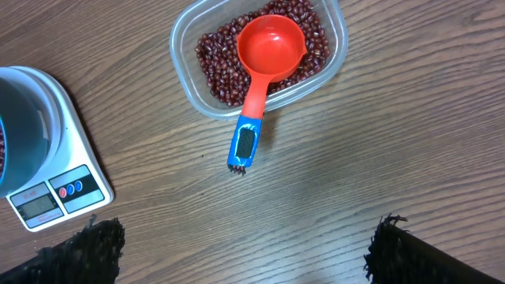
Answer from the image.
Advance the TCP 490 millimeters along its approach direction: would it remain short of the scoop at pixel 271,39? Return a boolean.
False

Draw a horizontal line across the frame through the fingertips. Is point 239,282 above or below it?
Point 239,282 appears below the fingertips in the frame.

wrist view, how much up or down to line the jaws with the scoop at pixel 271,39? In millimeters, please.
57 millimeters up in the tool frame.

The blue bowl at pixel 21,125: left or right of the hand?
For the blue bowl at pixel 21,125, it's left.

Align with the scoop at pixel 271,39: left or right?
My answer: right.

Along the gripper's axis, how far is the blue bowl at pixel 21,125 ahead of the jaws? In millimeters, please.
182 millimeters in the pointing direction.

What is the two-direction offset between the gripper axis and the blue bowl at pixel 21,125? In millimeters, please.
It's 248 millimeters left and 27 millimeters down.

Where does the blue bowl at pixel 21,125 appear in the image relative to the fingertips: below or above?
The blue bowl at pixel 21,125 appears above the fingertips in the image.

